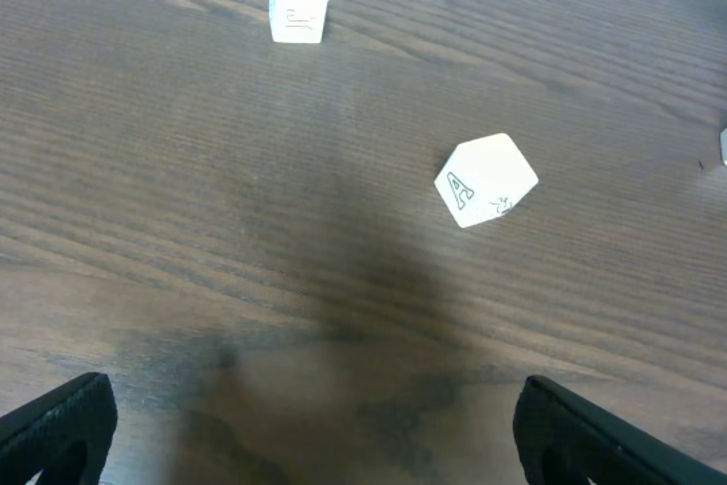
Prompt: To point the jaws dead-on at the block at (303, 27), how much should they move horizontally and vertically in the tool frame? [cm]
Response: 0.4 cm left and 7.3 cm up

Prompt: To point the jaws dead-on at the cube at (486, 179), how much should they move horizontally and vertically in the tool frame? [cm]
Response: 7.9 cm right and 1.2 cm up

Prompt: In gripper-forward terms, how far away is the block at (303, 27) from the tips? [cm]
Response: 21.5 cm

Prompt: How far is the cube at (486, 179) beyond where the jaws currently end, along the gripper axis? [cm]
Response: 11.7 cm

